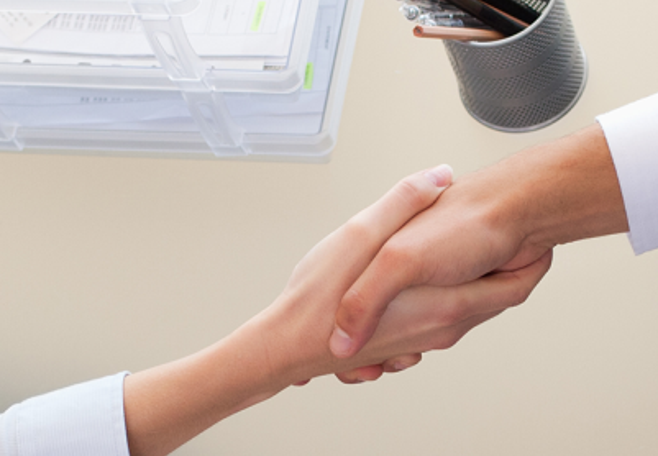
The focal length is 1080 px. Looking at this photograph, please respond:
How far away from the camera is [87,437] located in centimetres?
83

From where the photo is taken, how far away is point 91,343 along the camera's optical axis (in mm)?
956

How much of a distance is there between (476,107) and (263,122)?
0.62 feet

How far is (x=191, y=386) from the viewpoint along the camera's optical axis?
0.85 metres

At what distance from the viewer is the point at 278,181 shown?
971 mm

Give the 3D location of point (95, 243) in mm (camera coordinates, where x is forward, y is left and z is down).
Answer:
(992, 210, 14)

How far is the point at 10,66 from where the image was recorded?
37.7 inches

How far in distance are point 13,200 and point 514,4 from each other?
19.8 inches

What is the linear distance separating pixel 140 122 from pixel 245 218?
5.3 inches

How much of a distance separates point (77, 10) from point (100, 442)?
344mm

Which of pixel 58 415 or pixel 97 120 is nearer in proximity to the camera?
pixel 58 415

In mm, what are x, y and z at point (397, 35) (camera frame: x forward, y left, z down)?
(996, -63, -176)

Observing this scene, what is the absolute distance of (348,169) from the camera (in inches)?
37.7

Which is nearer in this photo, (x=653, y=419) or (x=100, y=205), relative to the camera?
(x=653, y=419)

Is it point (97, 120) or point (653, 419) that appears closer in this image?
point (653, 419)

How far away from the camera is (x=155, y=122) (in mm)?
990

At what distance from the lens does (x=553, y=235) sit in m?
0.84

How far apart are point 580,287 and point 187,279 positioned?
1.11ft

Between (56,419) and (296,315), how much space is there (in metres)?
0.20

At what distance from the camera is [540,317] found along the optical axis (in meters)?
0.86

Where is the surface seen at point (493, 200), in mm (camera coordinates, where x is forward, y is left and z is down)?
(837, -127, -21)
